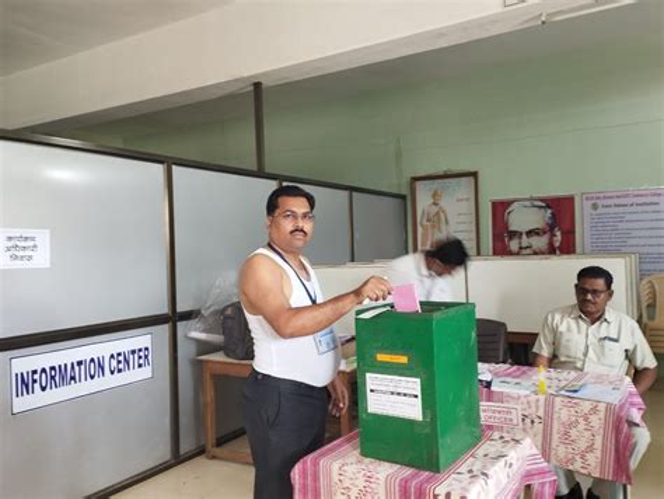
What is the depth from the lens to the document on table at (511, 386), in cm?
192.7
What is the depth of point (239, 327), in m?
2.96
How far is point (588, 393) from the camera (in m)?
1.80
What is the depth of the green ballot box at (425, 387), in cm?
108.2
